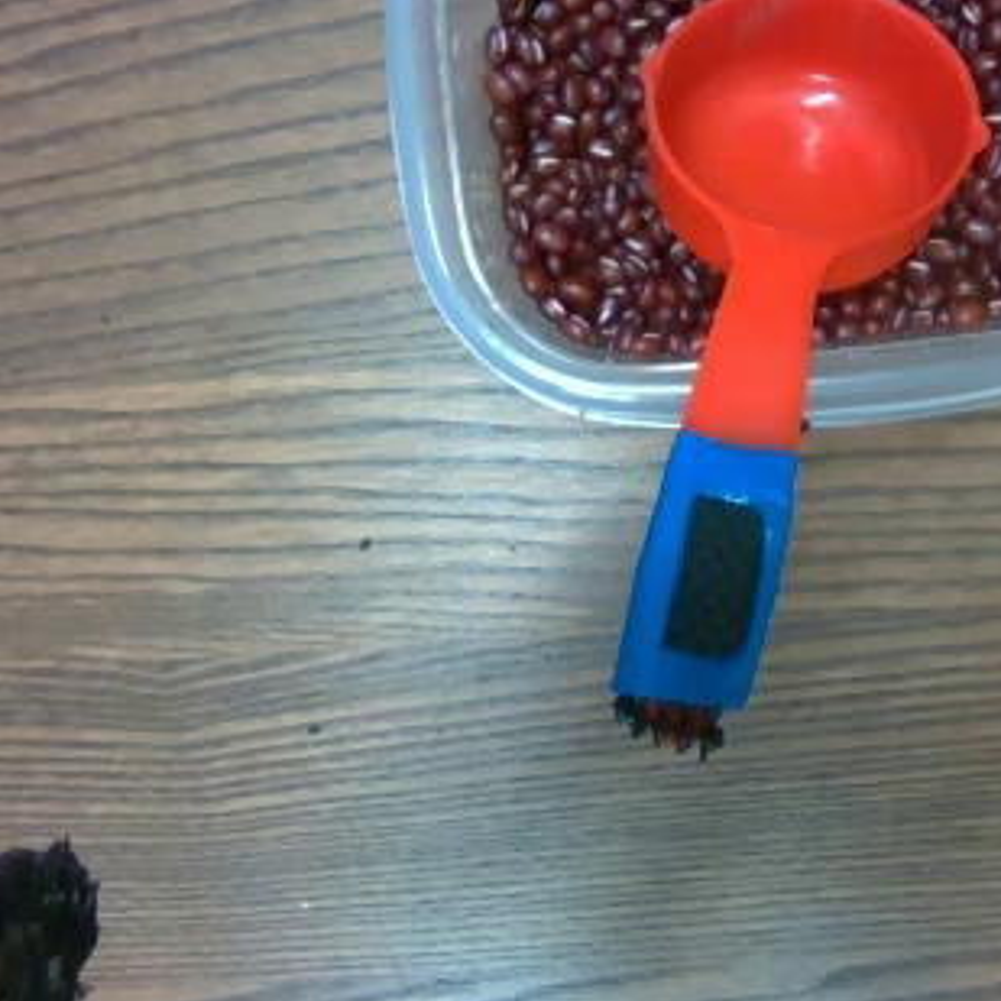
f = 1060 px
The orange scoop lies at roughly 23 centimeters from the camera.
In the real world, the longest dimension of the blue handle is about 4 centimeters.
The blue handle measures 2 centimeters across.
